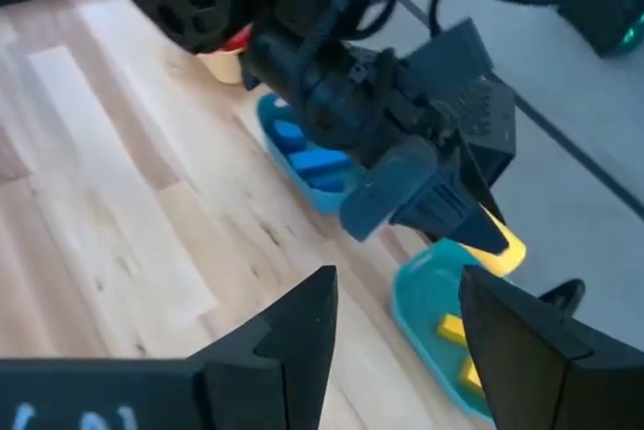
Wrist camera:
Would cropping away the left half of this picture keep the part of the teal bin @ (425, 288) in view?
yes
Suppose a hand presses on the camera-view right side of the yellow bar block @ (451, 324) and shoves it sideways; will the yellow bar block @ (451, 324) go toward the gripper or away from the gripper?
toward the gripper
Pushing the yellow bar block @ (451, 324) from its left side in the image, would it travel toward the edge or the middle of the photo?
the edge
